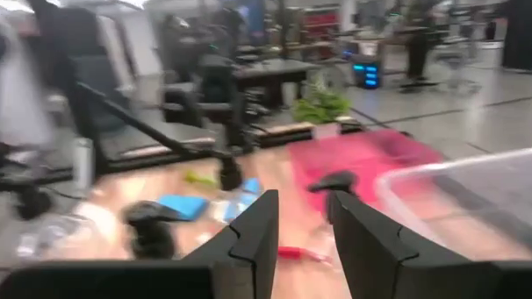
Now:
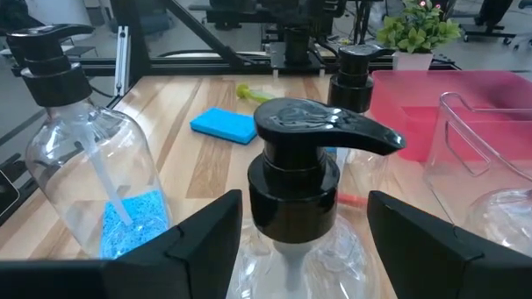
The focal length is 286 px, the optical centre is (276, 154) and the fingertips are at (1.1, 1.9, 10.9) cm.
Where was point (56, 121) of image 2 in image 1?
[29, 229]
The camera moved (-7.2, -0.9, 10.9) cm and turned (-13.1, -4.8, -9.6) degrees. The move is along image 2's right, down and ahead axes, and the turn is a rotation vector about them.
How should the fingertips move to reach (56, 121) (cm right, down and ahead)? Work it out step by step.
Same point in image 1: (29, 229)
Lens distortion: small, but the shift is too small to rely on once the turn is undone
Estimated depth ≈ 17.5 cm
Right of the camera ≈ -13.7 cm
Down from the camera ≈ -2.1 cm
Offset = (right, down, depth) − fingertips = (-13.7, -2.1, 17.5) − (1.1, 1.9, 10.9) = (-14.8, -4.0, 6.6) cm
Between the fingers? no
